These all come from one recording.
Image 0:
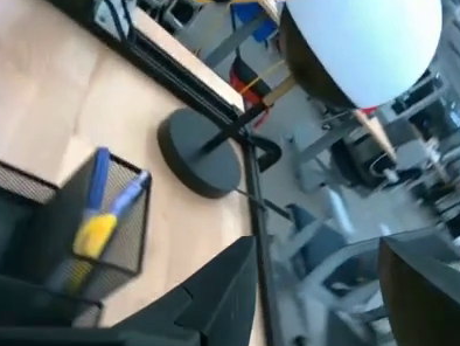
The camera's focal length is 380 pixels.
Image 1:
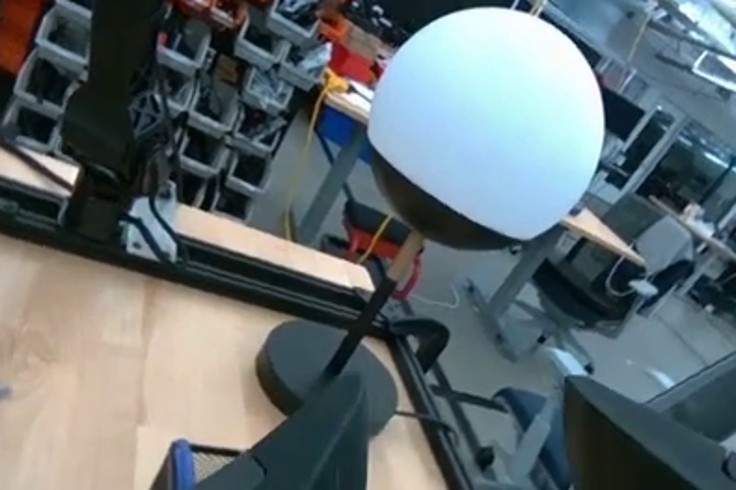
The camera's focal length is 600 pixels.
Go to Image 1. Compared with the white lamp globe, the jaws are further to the left in the image.
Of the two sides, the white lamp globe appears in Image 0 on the right.
